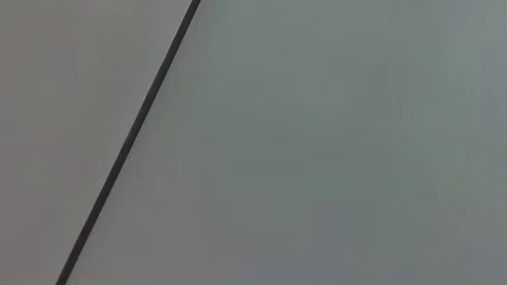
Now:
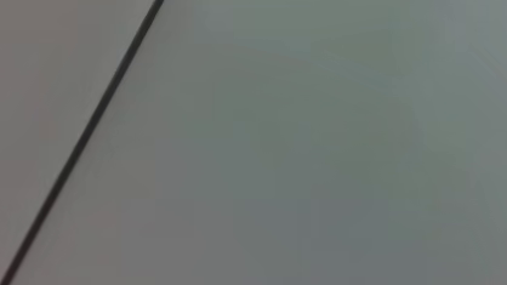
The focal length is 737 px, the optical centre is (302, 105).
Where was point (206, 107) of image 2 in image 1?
[221, 156]
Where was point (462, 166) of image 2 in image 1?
[471, 203]
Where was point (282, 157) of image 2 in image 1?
[296, 201]
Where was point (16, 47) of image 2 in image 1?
[37, 109]
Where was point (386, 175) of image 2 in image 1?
[398, 215]
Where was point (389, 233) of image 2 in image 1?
[404, 272]
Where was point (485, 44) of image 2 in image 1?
[487, 82]
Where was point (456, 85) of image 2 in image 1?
[461, 124]
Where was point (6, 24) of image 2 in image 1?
[27, 87]
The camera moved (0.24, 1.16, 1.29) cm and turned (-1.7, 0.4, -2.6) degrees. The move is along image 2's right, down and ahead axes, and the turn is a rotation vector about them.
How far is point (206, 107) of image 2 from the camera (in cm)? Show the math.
In image 1: (221, 156)
Lens distortion: small
Without the rotation = (221, 156) rotated by (1.7, -0.4, 2.6) degrees = (214, 130)
Shift in y = 130 - 107 = 23 px
Pixels from centre = 130 - 105 = 25 px
Depth = (focal length * move down - pixels from centre * move ahead) / shift = (737 * 1.16 - 25 * 1.29) / 23 = (854.92 - 32.25) / 23 = 822.67 / 23 = 35.8 cm
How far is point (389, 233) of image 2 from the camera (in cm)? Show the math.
In image 1: (404, 272)
Lens distortion: small
Without the rotation = (404, 272) rotated by (1.7, -0.4, 2.6) degrees = (391, 253)
Shift in y = 253 - 233 = 20 px
Pixels from centre = 253 - 105 = 148 px
Depth = (focal length * move down - pixels from centre * move ahead) / shift = (737 * 1.16 - 148 * 1.29) / 20 = (854.92 - 190.92) / 20 = 664 / 20 = 33.2 cm
